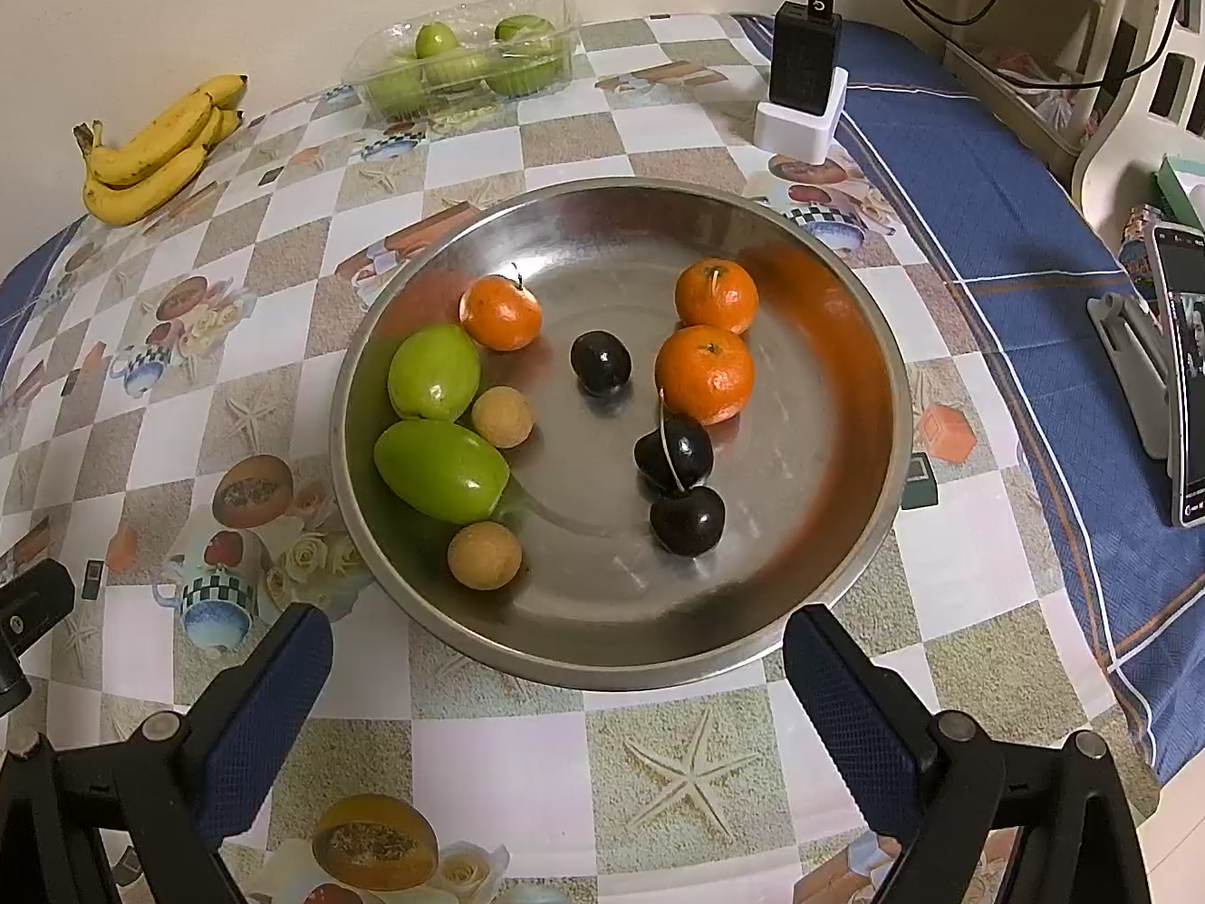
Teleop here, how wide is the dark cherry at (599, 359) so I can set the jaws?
2.4 cm
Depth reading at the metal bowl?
20.2 cm
